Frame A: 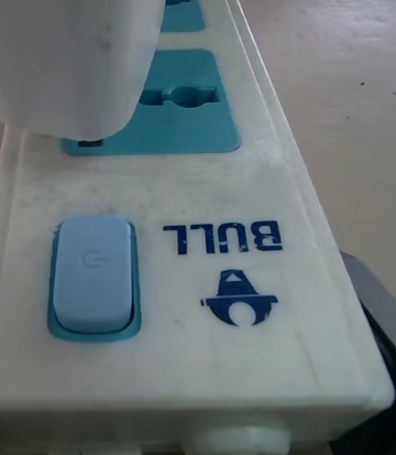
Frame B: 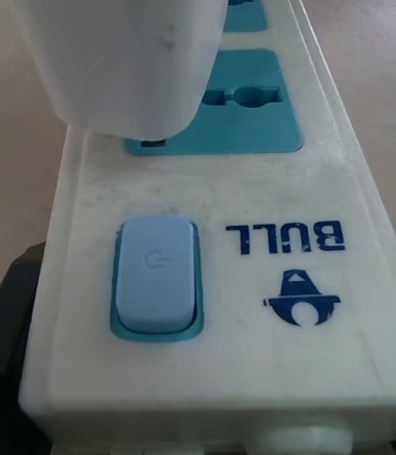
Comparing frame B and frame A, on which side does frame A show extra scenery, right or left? right
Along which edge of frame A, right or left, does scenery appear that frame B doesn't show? right
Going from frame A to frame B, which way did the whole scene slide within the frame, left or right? right
